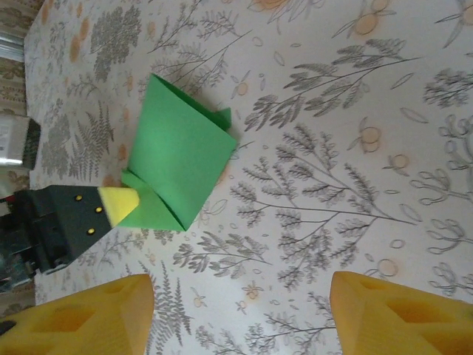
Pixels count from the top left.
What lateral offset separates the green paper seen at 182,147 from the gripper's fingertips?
4.6cm to the left
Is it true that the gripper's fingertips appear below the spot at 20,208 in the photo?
yes
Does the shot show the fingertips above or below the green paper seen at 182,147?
below
